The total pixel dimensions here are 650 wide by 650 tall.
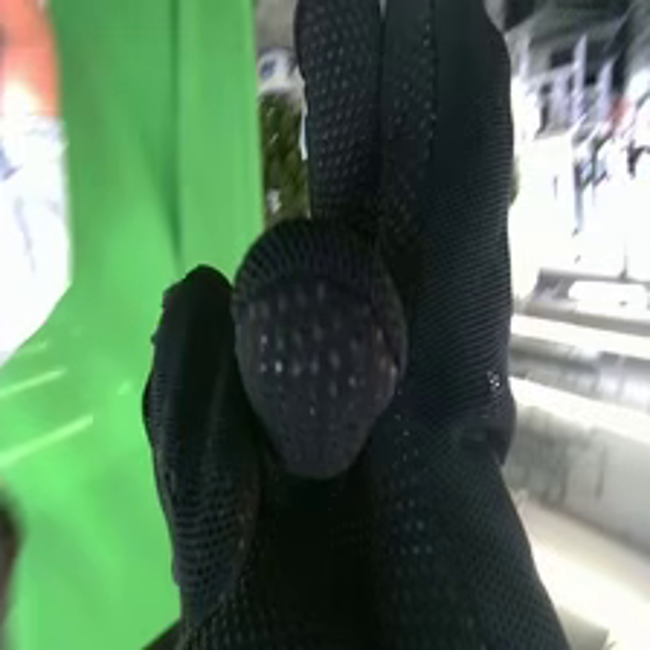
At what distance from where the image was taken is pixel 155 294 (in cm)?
104.2

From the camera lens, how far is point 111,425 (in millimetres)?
985

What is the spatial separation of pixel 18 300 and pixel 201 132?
0.626m

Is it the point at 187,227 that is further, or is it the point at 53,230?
the point at 187,227

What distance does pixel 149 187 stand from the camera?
100.0 centimetres

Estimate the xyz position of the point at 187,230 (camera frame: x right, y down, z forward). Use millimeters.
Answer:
(-474, -173, 1097)

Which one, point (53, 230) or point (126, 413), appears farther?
point (126, 413)

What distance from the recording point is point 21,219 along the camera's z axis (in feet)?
1.889

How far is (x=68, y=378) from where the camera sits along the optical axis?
0.897 m

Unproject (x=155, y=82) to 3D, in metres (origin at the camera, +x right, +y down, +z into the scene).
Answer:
(-0.520, -0.406, 0.978)

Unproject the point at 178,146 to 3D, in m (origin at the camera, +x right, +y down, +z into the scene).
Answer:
(-0.482, -0.318, 1.048)

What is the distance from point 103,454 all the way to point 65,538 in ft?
0.497

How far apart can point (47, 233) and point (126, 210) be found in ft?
1.194

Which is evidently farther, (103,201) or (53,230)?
(103,201)

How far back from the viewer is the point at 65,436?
0.902m

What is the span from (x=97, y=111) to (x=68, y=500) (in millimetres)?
618

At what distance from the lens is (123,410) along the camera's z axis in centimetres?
100.4

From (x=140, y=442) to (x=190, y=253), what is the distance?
1.239 ft

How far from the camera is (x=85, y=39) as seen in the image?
0.845 meters

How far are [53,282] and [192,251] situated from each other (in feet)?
1.619

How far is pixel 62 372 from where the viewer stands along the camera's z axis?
34.91 inches
